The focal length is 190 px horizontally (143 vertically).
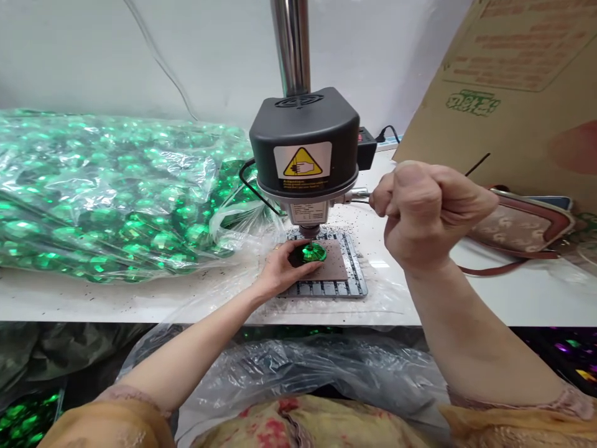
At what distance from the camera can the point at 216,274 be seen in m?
0.415

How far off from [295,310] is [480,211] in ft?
1.070

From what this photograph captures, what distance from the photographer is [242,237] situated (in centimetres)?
37.4

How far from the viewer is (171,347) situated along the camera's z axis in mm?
233

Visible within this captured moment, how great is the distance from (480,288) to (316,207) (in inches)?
16.06

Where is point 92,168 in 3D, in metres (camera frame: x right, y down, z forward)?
(-0.407, -0.144, 0.325)

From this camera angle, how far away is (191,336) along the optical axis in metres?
0.244

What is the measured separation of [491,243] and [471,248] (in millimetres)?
30

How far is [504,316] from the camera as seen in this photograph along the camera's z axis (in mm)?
413

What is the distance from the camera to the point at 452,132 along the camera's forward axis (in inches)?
19.45

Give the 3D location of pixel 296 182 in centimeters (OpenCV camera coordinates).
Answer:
(-0.2, -4.3, 15.3)

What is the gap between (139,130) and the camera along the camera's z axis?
439 mm

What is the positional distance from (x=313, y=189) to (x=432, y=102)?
0.572 metres

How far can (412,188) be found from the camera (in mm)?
125

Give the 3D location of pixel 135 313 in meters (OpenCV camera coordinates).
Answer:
(-0.342, 0.248, 0.358)

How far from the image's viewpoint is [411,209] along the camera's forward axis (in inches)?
5.15

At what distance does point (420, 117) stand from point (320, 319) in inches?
26.16
